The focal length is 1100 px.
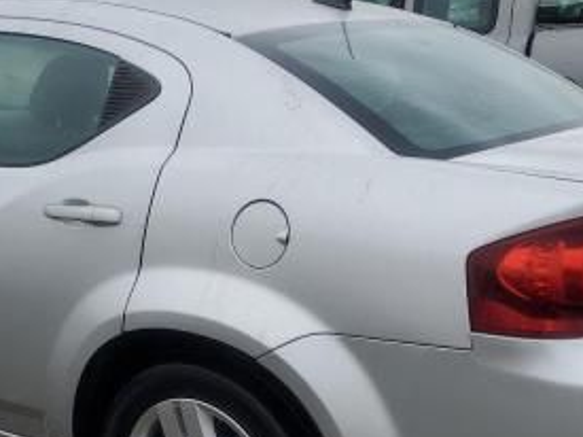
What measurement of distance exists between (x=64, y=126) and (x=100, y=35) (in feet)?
0.88

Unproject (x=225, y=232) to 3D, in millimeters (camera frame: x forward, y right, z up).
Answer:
(2500, -150, -32)

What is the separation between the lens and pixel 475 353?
2.19 metres

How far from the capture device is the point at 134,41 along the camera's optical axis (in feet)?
9.61

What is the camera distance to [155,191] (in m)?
2.65

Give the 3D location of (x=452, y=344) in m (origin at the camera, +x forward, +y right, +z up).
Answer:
(2.21, 0.32, -0.25)

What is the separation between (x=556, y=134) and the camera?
9.48ft

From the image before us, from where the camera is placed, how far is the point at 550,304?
2.18 metres

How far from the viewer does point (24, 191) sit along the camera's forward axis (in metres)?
2.89

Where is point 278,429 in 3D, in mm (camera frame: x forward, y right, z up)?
(2439, -28, -470)

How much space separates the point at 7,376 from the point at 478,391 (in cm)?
138

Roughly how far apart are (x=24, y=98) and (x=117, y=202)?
591 mm

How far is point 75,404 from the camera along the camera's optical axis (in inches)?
111

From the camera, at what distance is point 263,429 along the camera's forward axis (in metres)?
2.46

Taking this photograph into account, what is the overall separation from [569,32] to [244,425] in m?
4.72

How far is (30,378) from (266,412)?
31.0 inches

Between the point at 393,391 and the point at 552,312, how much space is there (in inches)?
14.1

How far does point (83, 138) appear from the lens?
287 cm
